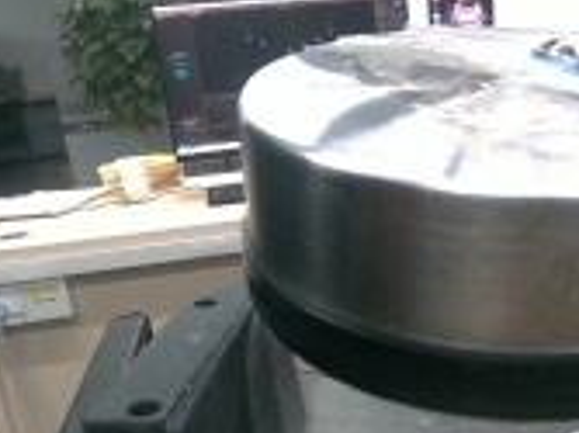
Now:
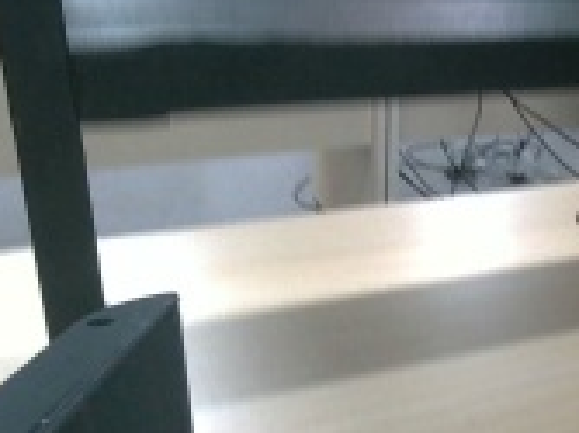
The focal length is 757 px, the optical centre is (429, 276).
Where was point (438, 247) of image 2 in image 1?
out of view
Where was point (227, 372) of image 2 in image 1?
out of view
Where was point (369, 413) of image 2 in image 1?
out of view
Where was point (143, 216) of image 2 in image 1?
out of view
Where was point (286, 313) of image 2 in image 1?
out of view
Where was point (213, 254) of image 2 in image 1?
out of view
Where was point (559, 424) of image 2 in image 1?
out of view
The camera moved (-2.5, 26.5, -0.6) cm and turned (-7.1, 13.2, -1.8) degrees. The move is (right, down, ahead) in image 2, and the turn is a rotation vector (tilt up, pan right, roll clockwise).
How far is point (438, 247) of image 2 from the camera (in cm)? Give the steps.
Same point in image 1: out of view, so can't triangulate
Depth by eye ≈ 51.4 cm
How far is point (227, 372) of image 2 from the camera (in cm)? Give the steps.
Same point in image 1: out of view, so can't triangulate
Depth by eye ≈ 35.9 cm
